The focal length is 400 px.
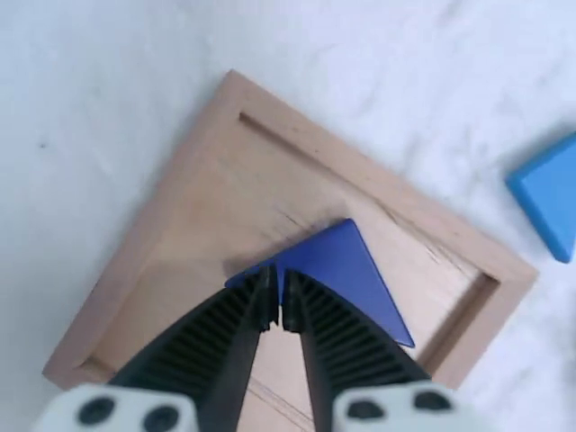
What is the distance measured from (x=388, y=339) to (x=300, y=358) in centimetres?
5.7

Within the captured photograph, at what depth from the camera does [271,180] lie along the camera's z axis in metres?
0.136

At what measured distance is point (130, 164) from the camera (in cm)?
13.6

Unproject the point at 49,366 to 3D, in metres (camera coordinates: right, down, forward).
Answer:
(-0.086, 0.052, 0.141)

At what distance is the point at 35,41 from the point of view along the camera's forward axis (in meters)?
0.131

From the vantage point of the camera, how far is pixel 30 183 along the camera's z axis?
0.136 m

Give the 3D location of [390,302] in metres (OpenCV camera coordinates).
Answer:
(0.031, 0.029, 0.135)

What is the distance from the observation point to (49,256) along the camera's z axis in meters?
0.139

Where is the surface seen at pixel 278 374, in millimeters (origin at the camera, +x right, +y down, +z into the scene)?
(-7, 56, 143)

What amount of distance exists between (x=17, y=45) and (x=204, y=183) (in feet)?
0.245

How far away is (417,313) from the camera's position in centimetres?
14.2

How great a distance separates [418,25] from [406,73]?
0.051 feet

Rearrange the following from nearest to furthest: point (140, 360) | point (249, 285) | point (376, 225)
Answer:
1. point (140, 360)
2. point (249, 285)
3. point (376, 225)

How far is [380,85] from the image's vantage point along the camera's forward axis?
134mm

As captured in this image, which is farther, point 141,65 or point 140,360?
point 141,65

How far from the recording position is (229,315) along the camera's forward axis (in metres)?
0.104

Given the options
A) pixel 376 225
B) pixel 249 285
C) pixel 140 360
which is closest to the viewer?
pixel 140 360

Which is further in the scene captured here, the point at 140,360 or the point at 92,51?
the point at 92,51

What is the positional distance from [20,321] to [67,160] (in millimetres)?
59

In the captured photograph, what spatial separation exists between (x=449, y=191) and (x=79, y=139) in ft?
0.410

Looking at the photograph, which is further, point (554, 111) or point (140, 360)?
point (554, 111)

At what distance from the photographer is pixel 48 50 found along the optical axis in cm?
13.1

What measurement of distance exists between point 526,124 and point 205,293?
123 millimetres
